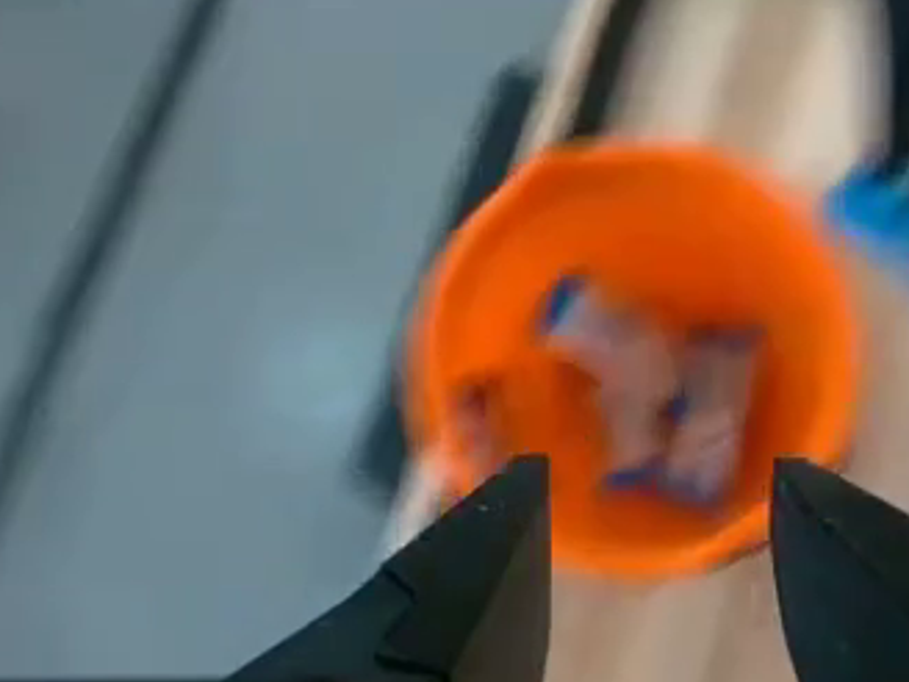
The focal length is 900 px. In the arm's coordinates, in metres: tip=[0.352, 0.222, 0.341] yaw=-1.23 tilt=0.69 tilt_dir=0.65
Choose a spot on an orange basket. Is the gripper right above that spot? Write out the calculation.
Orange basket: at (658, 217)
Spot straight below the gripper: (786, 584)
Error right in the picture ≈ -0.040 m
Error up in the picture ≈ 0.151 m
Picture right, in the arm's axes = (cos(yaw), sin(yaw)) = (cos(-1.23), sin(-1.23)) = (0.334, -0.942)
Picture up, in the arm's axes = (-sin(yaw), cos(yaw)) = (0.942, 0.334)
Move = error right × picture right + error up × picture up = -0.040 × (0.334, -0.942) + 0.151 × (0.942, 0.334) = (0.129, 0.088) m
Target = tip + move = (0.352, 0.222) + (0.129, 0.088) = (0.481, 0.310) m
Distance to move = √(0.129² + 0.088²) = 0.156 m
Lined up (within 0.02 m)? 0.156 ≥ 0.02, so no
